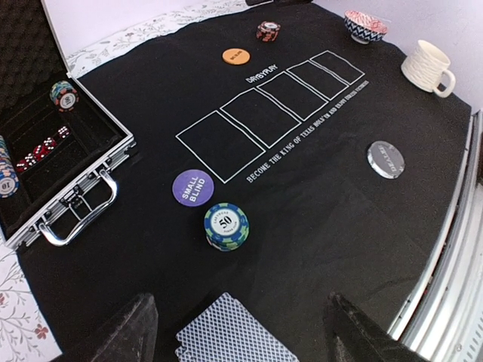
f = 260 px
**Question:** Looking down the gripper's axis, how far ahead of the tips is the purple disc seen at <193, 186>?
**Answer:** ~7.5 in

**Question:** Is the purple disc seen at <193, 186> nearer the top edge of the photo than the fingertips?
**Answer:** yes

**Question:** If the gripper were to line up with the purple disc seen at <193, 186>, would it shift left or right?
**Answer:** left

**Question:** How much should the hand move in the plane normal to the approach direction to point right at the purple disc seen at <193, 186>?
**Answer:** 2.1 in left / 1.7 in down

